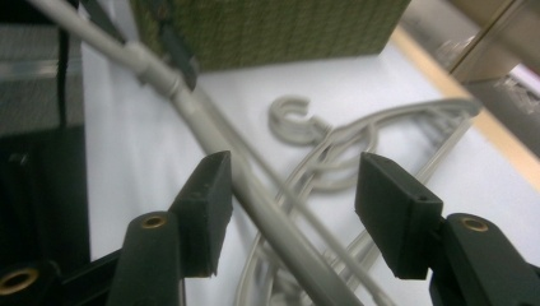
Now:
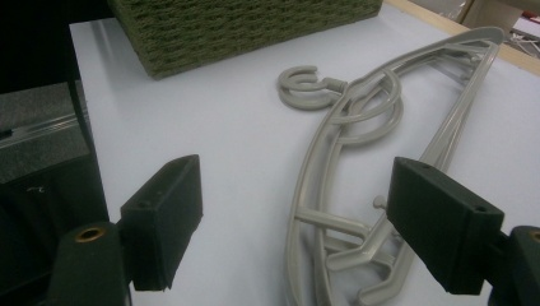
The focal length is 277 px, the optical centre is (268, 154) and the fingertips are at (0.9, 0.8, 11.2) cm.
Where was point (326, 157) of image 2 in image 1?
[297, 195]
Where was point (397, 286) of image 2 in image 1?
out of view
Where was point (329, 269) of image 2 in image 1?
out of view
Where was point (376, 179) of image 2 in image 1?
[335, 225]
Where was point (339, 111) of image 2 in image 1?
[319, 153]
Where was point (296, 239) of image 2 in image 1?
[252, 269]
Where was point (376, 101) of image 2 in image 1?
[355, 147]
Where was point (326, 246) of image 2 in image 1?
[275, 284]
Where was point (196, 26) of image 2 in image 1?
[205, 37]
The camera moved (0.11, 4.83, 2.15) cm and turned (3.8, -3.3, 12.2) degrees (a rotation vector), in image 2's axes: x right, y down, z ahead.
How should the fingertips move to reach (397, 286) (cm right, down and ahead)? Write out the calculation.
Same point in image 1: out of view, so can't triangulate
Depth ≈ 17.5 cm
Right of the camera = (x - centre x) × depth / focal length = (397 - 268) × 17.5 / 277 = 8.1 cm
Down from the camera = (y - centre y) × depth / focal length = (286 - 154) × 17.5 / 277 = 8.3 cm
From the fingertips = (right, down, depth) - fingertips = (8.1, 8.3, 17.5) - (0.9, 0.8, 11.2) = (7.2, 7.5, 6.3) cm
Between the fingers? no
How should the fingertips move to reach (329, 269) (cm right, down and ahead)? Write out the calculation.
Same point in image 1: out of view, so can't triangulate
Depth ≈ 17.6 cm
Right of the camera = (x - centre x) × depth / focal length = (329 - 268) × 17.6 / 277 = 3.9 cm
Down from the camera = (y - centre y) × depth / focal length = (269 - 154) × 17.6 / 277 = 7.3 cm
From the fingertips = (right, down, depth) - fingertips = (3.9, 7.3, 17.6) - (0.9, 0.8, 11.2) = (3.0, 6.5, 6.4) cm
Between the fingers? no
